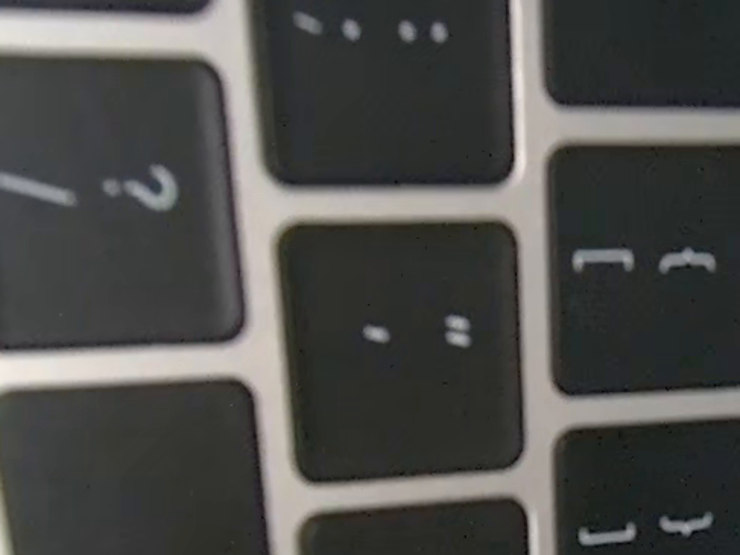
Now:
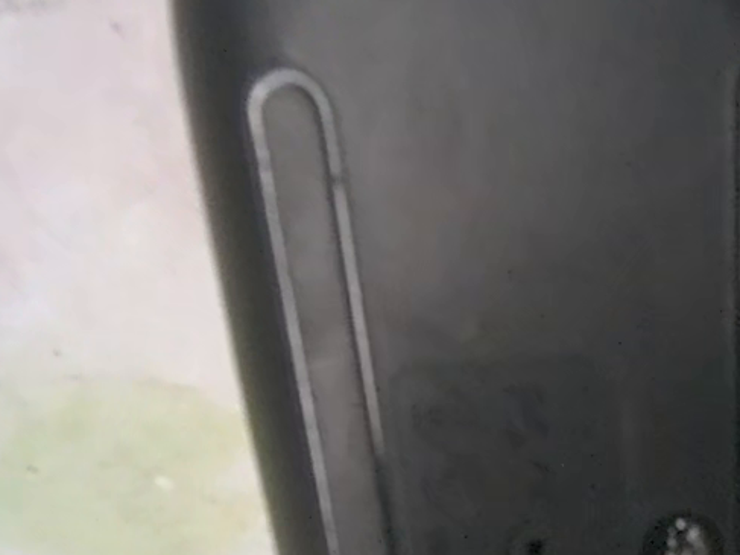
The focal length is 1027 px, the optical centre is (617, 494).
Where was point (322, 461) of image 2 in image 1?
moved
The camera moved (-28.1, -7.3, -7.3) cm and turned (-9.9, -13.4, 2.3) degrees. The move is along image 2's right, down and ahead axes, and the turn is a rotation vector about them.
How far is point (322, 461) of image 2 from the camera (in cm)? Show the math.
Same point in image 1: it moved, so can't triangulate
Depth by eye ≈ 8.3 cm
